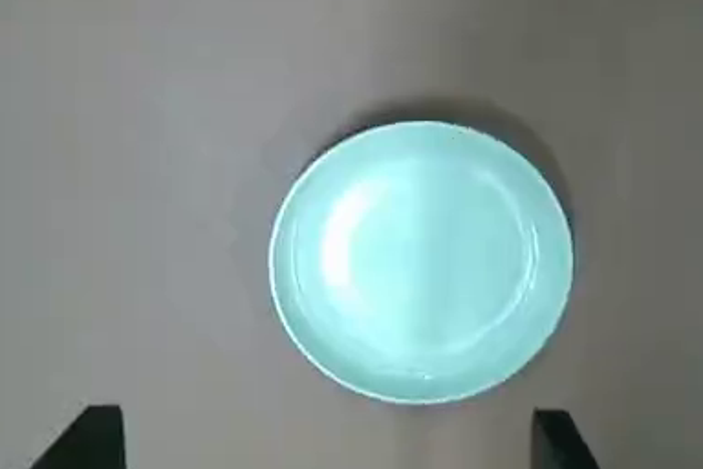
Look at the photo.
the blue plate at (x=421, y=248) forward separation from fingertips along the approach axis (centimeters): 33
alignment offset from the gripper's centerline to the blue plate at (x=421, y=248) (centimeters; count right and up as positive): (4, -3)
